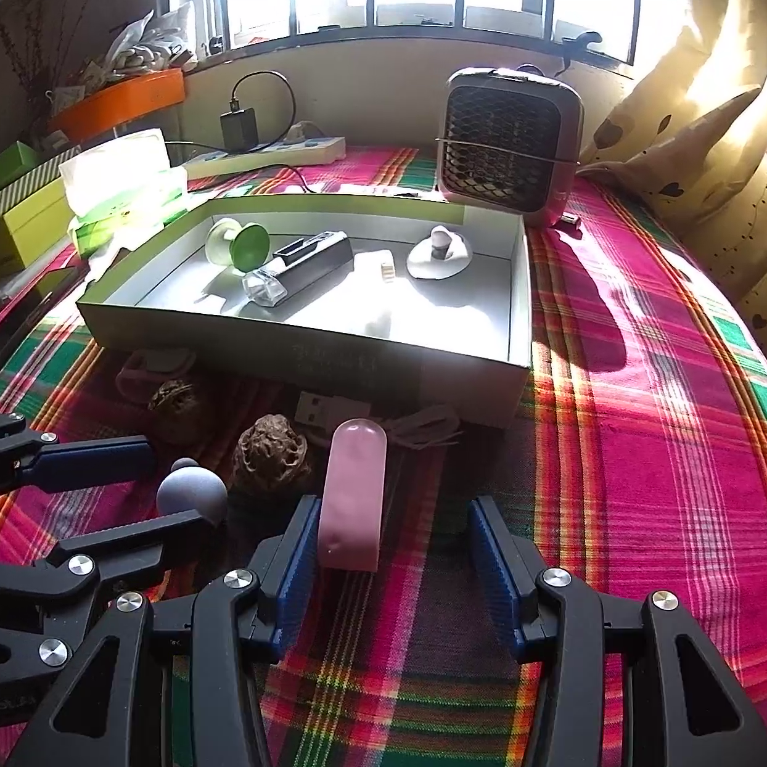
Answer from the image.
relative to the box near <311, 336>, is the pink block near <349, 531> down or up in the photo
down
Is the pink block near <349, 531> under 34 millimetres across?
Yes.
